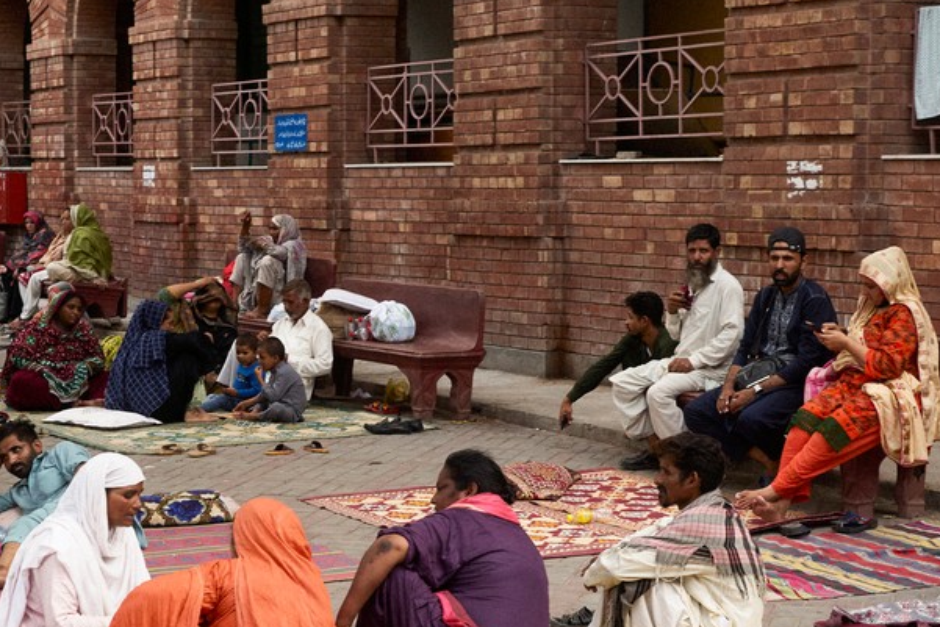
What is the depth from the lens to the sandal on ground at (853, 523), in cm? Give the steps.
Opposite edges: (834, 525), (877, 525)
True span across the line of sight ≈ 20.2 cm
Apparent span = 877 - 834 = 43 px
Focal length ≈ 1770 px
Depth = focal length × true span / apparent span = 1770 × 20.2 / 43 = 831.5 cm
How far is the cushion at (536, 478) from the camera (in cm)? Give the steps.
Opposite edges: (504, 472), (577, 476)
True span across the line of sight ≈ 39.6 cm
Apparent span = √((577 - 504)² + (476 - 472)²) = 73 px
Depth = focal length × true span / apparent span = 1770 × 39.6 / 73 = 960.2 cm
